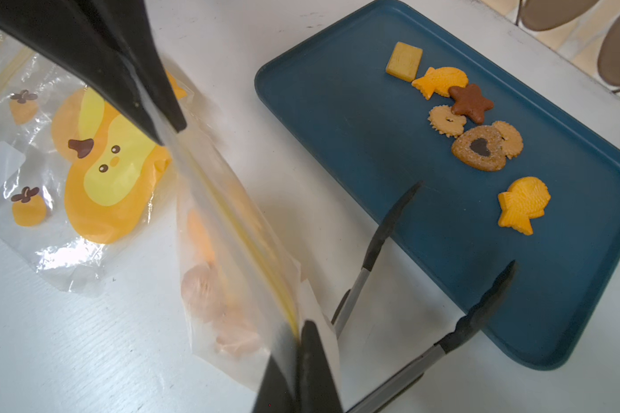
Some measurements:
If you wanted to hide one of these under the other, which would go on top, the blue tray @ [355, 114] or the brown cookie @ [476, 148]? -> the blue tray
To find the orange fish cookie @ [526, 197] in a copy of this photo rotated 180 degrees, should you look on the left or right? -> left
